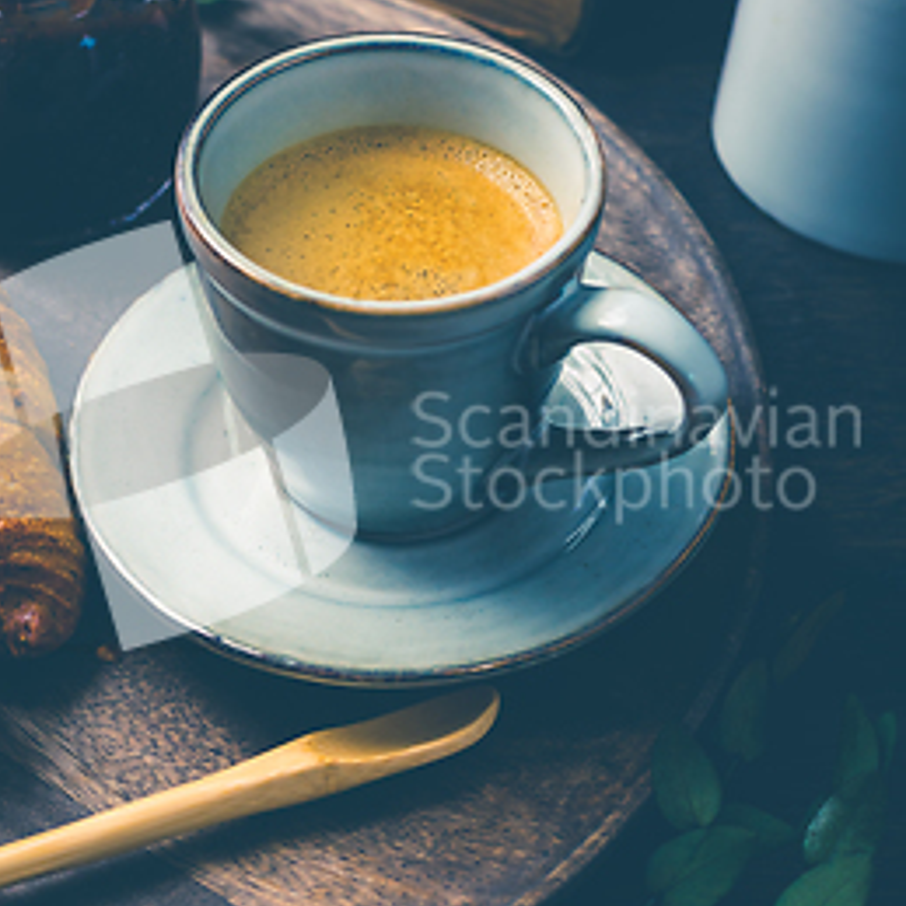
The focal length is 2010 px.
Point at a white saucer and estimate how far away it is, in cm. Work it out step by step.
Location: (337, 589)
Opposite edges: (78, 498), (694, 547)
Size in pixels = √((694 − 78)² + (547 − 498)²) = 618 px
Actual size ≈ 13.2 cm
Depth = focal length × actual size ÷ size in pixels = 2010 × 13.2 ÷ 618 = 42.9 cm
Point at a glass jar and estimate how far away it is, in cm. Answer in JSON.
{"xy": [26, 22], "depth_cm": 46.8}
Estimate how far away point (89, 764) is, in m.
0.421
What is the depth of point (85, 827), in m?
0.401
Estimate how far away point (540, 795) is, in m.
0.409
